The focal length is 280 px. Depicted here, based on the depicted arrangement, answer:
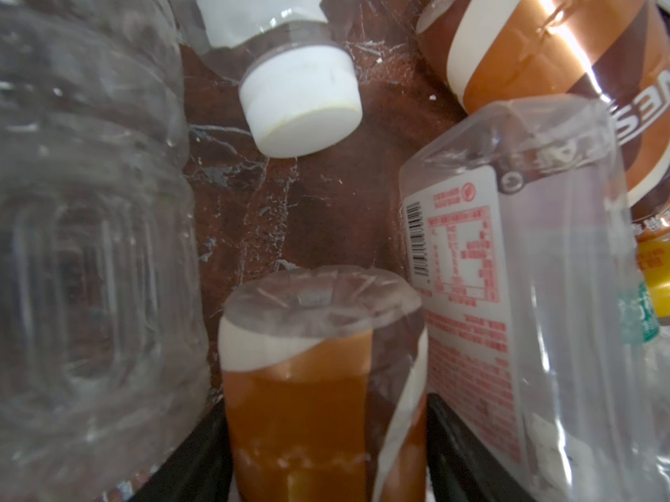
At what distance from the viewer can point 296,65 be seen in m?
0.081

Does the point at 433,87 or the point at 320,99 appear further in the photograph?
the point at 433,87

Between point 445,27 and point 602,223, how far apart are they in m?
0.074

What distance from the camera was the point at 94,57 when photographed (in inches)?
2.27

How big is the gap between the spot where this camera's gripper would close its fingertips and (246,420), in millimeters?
39

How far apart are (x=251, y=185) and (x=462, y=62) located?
0.290 feet

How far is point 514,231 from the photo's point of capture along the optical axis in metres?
0.075

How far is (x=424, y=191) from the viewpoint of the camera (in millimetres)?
104

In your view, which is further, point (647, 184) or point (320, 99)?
point (647, 184)

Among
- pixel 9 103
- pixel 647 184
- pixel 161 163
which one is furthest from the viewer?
pixel 647 184

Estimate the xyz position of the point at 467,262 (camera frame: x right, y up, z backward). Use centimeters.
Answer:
(4.0, -0.3, -8.7)

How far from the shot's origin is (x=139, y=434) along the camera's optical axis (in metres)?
0.061

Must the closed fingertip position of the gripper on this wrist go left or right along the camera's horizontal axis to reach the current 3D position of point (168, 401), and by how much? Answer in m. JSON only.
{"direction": "left", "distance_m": 0.037}

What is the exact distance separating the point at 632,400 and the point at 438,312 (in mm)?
52

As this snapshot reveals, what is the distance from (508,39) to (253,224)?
0.105 metres

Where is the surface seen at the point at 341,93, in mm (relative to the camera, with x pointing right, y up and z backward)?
(2, 44, -84)

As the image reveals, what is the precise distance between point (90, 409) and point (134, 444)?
13mm

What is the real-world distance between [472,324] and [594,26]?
0.090 m

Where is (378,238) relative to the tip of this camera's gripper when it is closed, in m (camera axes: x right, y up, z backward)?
(0.023, 0.056, -0.036)

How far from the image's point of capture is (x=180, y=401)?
0.069 meters

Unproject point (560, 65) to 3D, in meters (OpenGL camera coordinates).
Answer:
(0.070, 0.054, -0.089)

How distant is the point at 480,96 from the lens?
0.340 feet

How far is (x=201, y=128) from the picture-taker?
113 mm

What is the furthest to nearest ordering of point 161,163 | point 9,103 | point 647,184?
1. point 647,184
2. point 161,163
3. point 9,103

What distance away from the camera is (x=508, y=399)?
80 mm

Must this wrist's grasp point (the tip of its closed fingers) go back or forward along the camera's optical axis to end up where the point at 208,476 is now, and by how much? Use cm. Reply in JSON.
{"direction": "back", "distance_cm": 2.2}

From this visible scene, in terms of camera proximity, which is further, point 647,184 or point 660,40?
point 647,184
